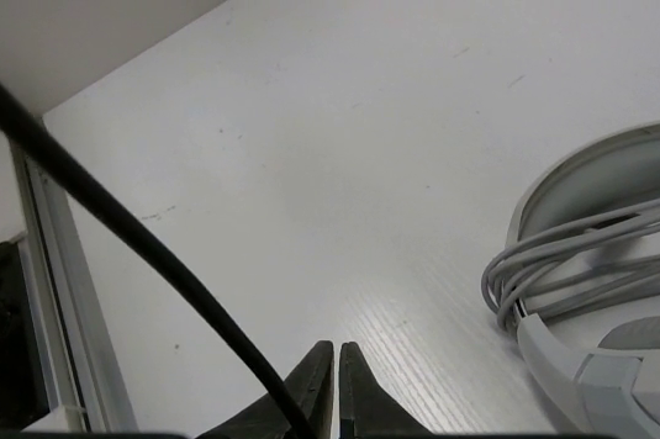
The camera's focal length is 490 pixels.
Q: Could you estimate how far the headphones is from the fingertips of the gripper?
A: 16.9 centimetres
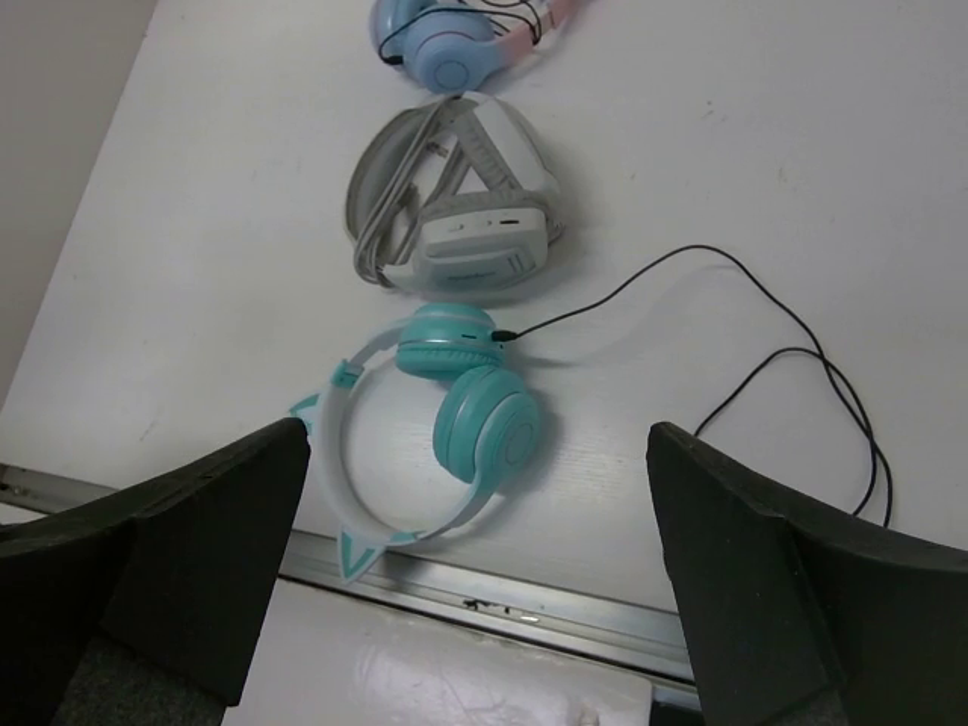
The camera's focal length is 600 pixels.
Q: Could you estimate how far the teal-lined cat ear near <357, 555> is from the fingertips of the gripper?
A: 36.4 centimetres
